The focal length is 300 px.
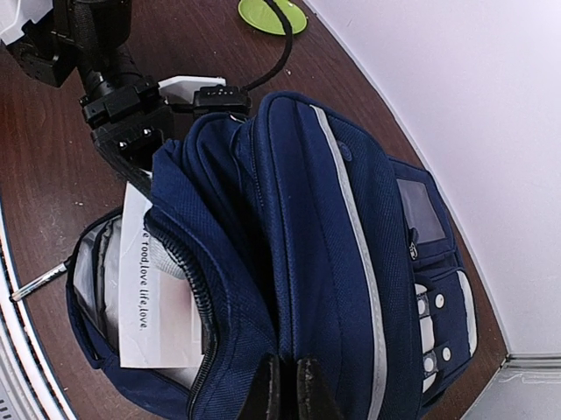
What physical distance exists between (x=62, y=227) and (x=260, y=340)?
1.190 ft

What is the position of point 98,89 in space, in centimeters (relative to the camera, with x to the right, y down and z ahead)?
(-16.2, -10.3, 21.0)

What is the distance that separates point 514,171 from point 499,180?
0.037 m

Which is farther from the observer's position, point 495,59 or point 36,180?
point 495,59

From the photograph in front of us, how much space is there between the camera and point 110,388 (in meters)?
0.274

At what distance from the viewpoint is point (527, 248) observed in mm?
423

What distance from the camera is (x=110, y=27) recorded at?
0.581 ft

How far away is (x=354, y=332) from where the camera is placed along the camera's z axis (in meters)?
0.112

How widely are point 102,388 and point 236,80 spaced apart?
0.505 m

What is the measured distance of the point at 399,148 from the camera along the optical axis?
0.540 metres

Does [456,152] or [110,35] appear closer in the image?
[110,35]

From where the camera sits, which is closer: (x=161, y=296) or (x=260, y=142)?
(x=260, y=142)

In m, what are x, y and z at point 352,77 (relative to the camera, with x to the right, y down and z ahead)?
(0.141, -0.272, 0.568)

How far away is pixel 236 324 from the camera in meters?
0.093

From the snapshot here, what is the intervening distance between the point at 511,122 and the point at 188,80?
1.596 ft

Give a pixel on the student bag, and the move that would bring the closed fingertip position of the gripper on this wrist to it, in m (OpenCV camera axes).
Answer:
[333,262], offset (0.018, -0.032, 0.027)

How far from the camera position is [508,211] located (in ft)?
1.447

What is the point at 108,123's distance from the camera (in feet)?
0.629
